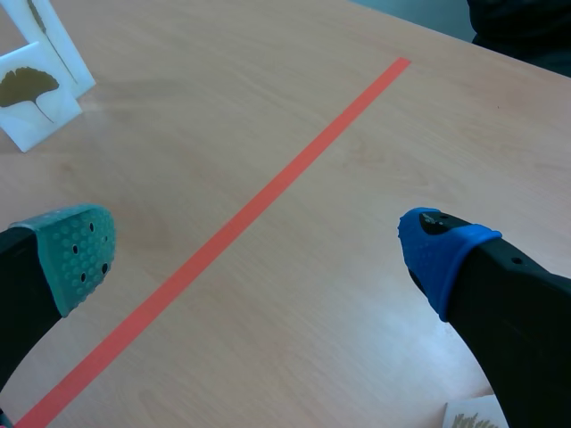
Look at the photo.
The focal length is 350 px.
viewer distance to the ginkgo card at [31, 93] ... 404 millimeters
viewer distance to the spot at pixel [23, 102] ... 400 millimeters
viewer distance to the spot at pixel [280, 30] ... 565 millimeters
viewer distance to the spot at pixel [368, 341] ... 305 millimeters
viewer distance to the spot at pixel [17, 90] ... 390 millimeters
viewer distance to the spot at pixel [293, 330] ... 310 millimeters
